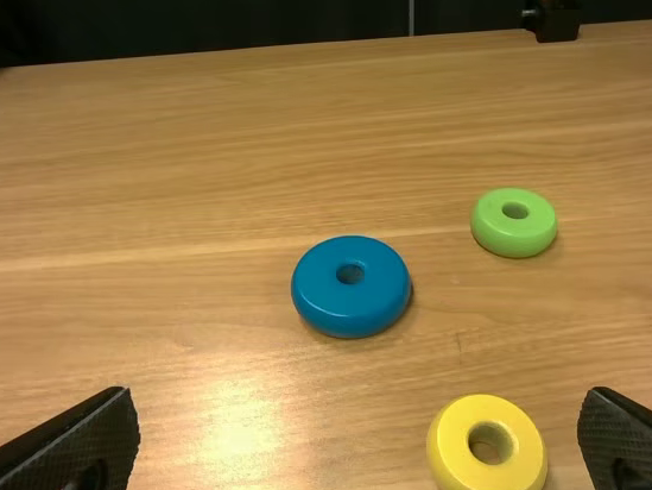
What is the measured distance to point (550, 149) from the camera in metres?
0.367

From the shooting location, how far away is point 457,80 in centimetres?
46.9

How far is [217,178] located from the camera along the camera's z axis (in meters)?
0.373

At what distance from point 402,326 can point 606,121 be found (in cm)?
28.7

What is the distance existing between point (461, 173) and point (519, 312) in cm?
13.6

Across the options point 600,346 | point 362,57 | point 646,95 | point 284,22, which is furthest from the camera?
point 284,22

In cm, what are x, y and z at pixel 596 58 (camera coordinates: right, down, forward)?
(29.0, -19.9, 48.3)

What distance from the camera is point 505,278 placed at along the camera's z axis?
0.271 meters

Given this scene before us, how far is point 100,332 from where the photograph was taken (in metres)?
0.269

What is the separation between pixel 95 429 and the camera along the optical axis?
72 millimetres

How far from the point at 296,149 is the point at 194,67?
0.229 metres

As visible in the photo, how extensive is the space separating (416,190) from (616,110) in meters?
0.221

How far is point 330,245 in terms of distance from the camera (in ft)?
0.907

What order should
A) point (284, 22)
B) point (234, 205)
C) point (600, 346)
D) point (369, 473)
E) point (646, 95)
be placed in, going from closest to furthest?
point (369, 473) < point (600, 346) < point (234, 205) < point (646, 95) < point (284, 22)

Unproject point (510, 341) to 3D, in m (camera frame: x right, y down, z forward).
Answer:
(0.097, 0.051, 0.239)

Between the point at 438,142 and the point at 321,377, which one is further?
the point at 438,142

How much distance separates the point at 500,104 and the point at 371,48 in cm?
19.0

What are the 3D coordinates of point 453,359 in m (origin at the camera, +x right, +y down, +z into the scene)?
(0.066, 0.059, 0.235)

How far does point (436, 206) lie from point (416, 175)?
4.1 centimetres

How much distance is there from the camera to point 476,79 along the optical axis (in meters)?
0.468

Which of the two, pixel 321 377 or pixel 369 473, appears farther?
pixel 321 377

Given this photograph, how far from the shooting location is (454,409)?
0.194m
